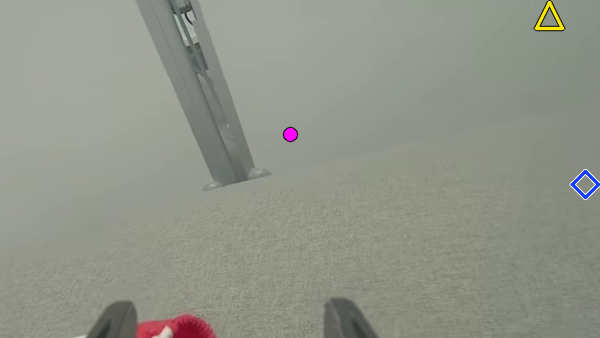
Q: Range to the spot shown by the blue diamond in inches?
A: 12.0 inches
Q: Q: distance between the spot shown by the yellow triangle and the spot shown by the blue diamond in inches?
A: 15.5 inches
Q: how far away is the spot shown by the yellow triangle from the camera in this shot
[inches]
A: 25.0 inches
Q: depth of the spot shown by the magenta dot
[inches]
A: 28.6 inches
